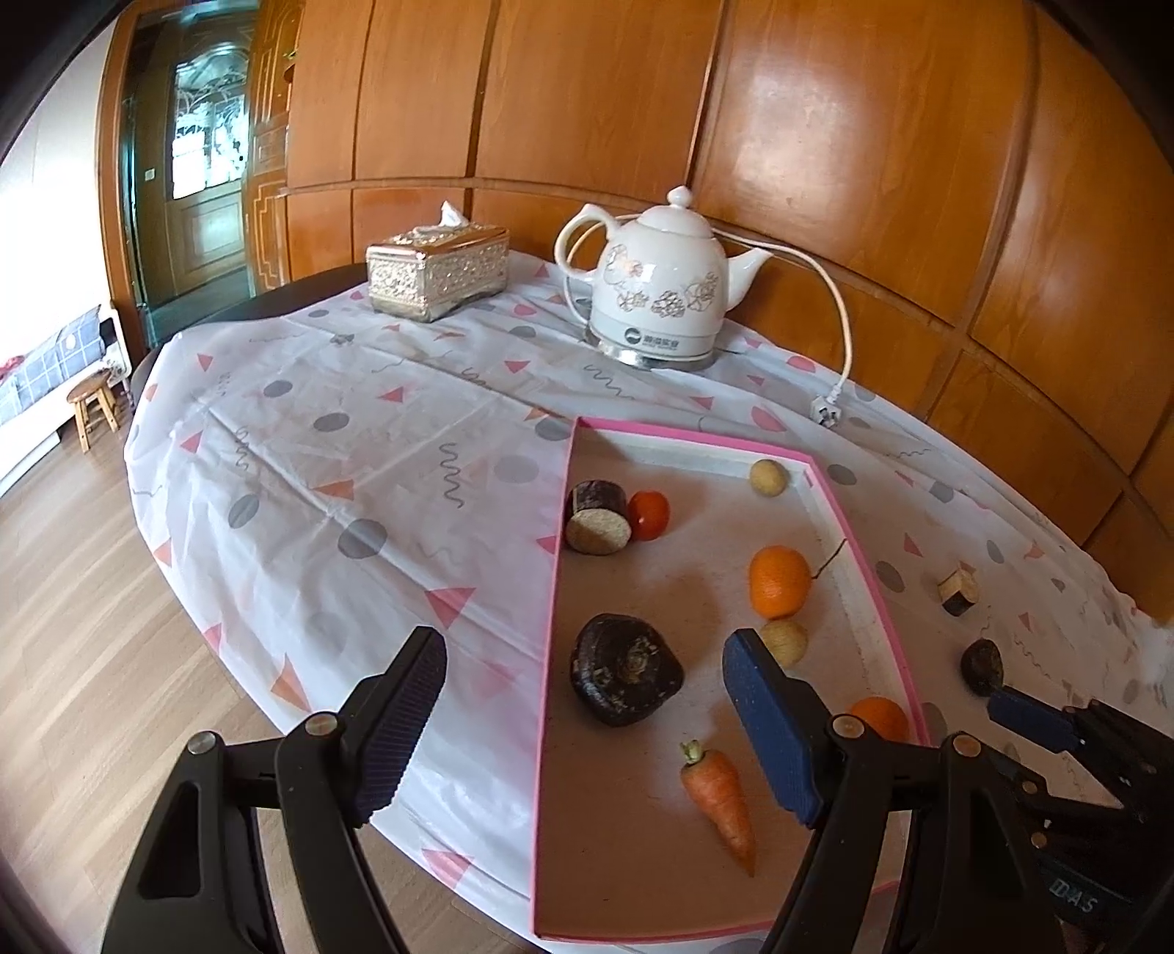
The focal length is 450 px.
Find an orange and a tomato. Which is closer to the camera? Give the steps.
Orange: pixel (780, 574), depth ≈ 21.3 cm
Tomato: pixel (650, 505), depth ≈ 25.1 cm
Comparison: 21.3 < 25.1
Answer: orange
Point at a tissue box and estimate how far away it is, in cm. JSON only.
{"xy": [430, 269], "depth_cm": 44.2}
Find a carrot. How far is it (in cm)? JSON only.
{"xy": [711, 783], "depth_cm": 14.7}
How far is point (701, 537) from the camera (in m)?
0.272
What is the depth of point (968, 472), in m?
0.405
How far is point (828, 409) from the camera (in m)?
0.410
